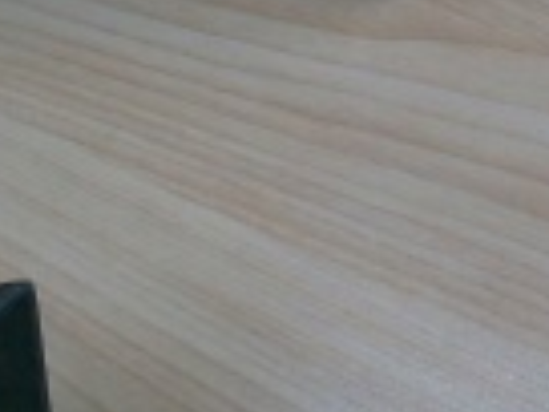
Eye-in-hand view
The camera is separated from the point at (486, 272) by 0.111 m.
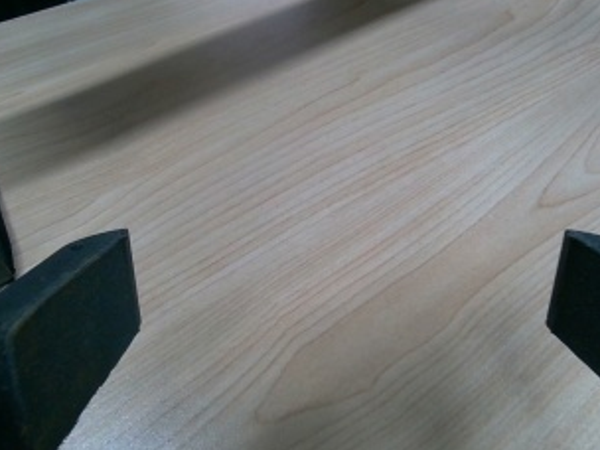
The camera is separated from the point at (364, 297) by 0.124 m.
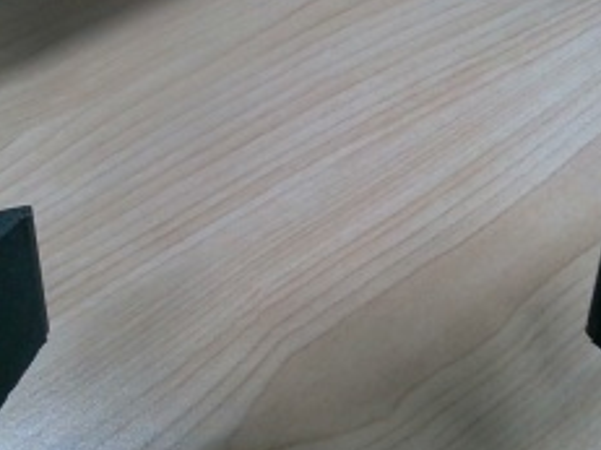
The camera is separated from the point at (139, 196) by 0.138 m.
